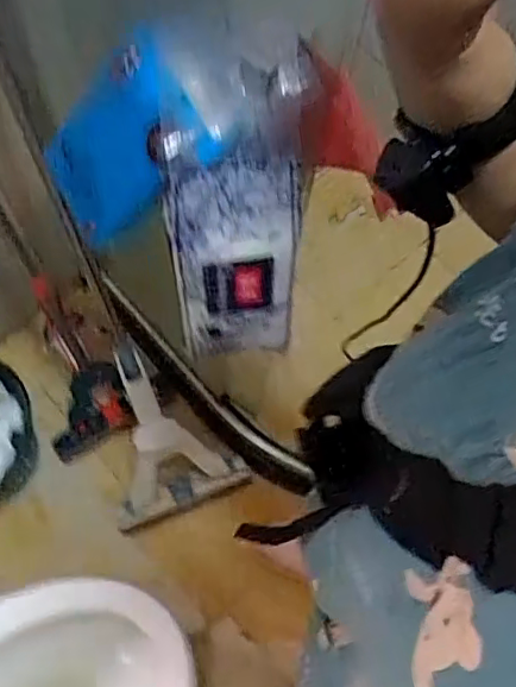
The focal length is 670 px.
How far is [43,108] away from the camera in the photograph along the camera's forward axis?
93.2cm

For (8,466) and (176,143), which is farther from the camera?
(8,466)

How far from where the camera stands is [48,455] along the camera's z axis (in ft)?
4.67

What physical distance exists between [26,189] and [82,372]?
1.307 feet

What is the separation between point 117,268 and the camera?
4.350 feet

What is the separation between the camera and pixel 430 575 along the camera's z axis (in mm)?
361

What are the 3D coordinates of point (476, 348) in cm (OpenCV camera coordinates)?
(11.2, 0.3, 34.7)

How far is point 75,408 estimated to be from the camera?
139.2 cm

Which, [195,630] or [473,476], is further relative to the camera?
[195,630]

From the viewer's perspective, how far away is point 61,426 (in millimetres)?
1407

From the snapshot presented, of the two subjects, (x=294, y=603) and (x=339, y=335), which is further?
(x=339, y=335)

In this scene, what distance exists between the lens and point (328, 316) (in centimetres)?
162.3

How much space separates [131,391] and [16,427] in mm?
247

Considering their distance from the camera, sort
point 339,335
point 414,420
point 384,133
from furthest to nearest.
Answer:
point 339,335 → point 384,133 → point 414,420

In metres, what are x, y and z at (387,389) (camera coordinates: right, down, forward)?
(0.080, 0.028, 0.417)

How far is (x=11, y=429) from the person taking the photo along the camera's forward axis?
1.21 meters

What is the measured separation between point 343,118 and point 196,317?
212 millimetres

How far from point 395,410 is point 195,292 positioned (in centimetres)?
23.9

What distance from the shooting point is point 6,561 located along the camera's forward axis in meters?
1.50

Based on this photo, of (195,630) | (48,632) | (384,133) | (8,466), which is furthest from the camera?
(195,630)

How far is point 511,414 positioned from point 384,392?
12.1cm

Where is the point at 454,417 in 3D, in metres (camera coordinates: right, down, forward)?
(0.098, 0.037, 0.339)

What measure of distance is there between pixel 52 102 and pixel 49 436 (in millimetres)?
746
